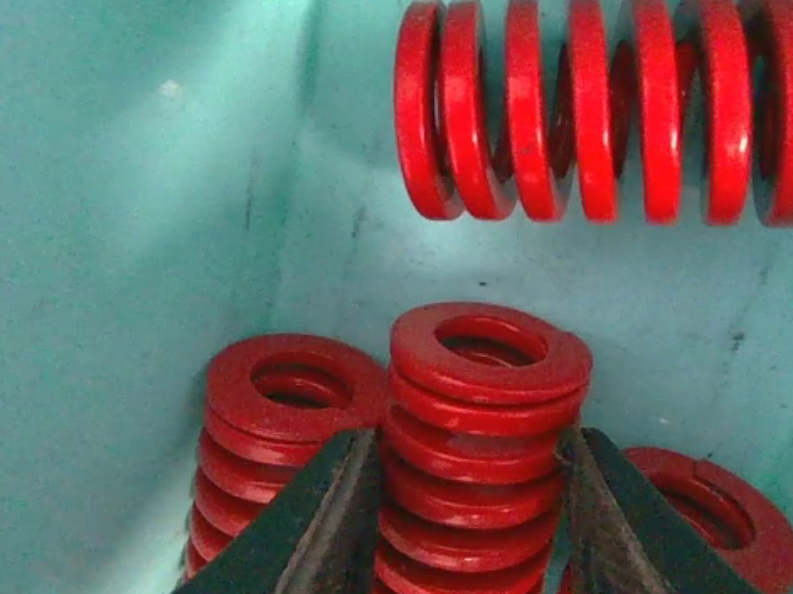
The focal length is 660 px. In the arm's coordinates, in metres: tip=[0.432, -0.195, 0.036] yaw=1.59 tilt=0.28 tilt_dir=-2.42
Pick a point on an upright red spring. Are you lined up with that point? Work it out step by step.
Upright red spring: pixel (490, 381)
Going straight down, the gripper lands at: (467, 472)
Offset right in the picture ~ 0.004 m
Offset up in the picture ~ 0.017 m
Picture right, in the arm's axes = (cos(yaw), sin(yaw)) = (cos(1.59), sin(1.59)) = (-0.019, 1.000)
Picture up, in the arm's axes = (-sin(yaw), cos(yaw)) = (-1.000, -0.019)
Move = offset right * picture right + offset up * picture up = 0.004 * (-0.019, 1.000) + 0.017 * (-1.000, -0.019) = (-0.017, 0.004) m
Goal = tip + move = (0.432, -0.195) + (-0.017, 0.004) = (0.415, -0.191) m
Distance to move = sqrt((-0.017)**2 + 0.004**2) = 0.017 m
Lined up (within 0.02 m)? 0.017 < 0.02, so yes
